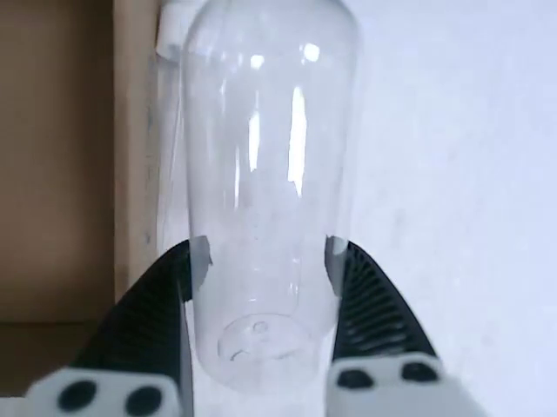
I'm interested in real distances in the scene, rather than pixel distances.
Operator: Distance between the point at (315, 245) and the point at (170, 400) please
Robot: Looks like 68 millimetres.
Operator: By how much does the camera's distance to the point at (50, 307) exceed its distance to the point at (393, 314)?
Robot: Around 87 millimetres deeper.
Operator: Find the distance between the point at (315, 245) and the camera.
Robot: It's 129 millimetres away.
